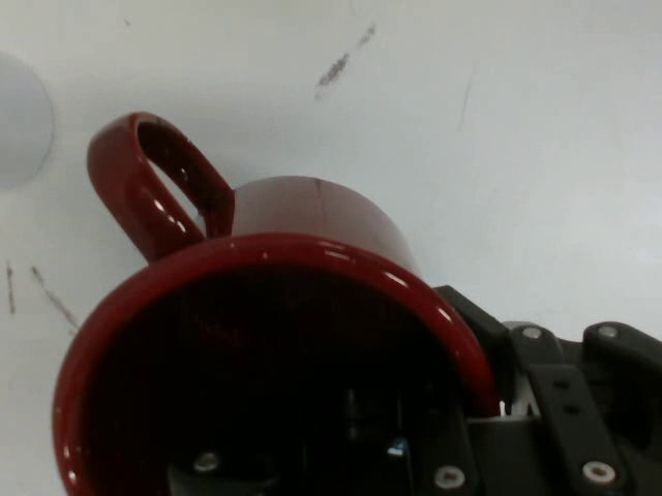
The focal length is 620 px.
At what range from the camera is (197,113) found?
332mm

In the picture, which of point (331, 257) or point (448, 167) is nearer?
point (331, 257)

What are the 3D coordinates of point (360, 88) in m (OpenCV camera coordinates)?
(0.015, -0.082, 0.324)

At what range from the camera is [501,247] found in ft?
1.069

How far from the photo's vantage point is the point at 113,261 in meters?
0.343

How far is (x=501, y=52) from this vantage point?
317 millimetres

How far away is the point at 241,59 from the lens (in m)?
0.327

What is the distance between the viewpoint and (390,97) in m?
0.323

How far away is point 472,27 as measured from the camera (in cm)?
31.7

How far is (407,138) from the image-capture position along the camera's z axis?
12.78 inches

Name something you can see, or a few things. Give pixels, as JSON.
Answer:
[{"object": "red mug", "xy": [301, 342]}]

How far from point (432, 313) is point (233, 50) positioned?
9.47 inches

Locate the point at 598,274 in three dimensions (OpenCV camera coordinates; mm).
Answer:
(137, 14, 323)

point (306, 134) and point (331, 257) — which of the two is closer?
point (331, 257)

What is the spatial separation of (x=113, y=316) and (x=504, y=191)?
0.791 feet

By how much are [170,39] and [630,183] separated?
24.7 centimetres

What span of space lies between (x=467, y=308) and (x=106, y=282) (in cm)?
24.1
